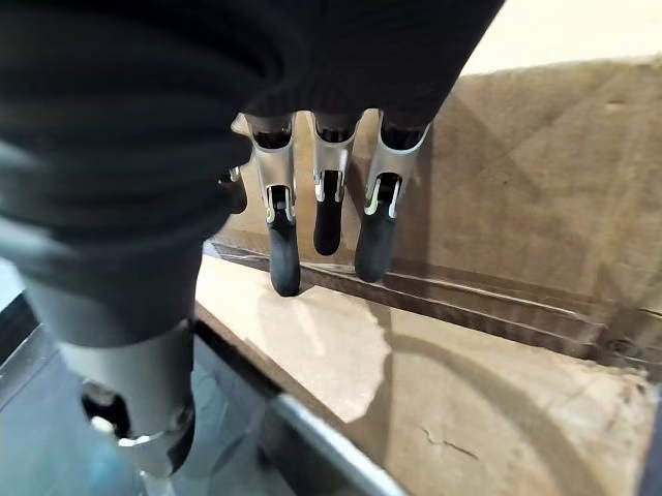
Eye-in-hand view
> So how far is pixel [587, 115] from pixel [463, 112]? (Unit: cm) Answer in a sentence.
From pixel [587, 115] to pixel [463, 112] it is 5.1 centimeters.
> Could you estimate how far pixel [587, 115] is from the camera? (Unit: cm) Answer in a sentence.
Seen from the camera, pixel [587, 115] lies at a depth of 14.1 centimeters.
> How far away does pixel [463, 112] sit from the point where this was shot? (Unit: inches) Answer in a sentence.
From where the picture was taken, pixel [463, 112] is about 6.6 inches away.
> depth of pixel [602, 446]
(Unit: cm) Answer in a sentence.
Pixel [602, 446] appears at a camera distance of 14.6 centimeters.
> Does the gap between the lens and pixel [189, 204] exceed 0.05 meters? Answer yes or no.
Yes
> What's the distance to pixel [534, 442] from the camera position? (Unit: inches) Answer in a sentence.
Pixel [534, 442] appears at a camera distance of 6.1 inches.
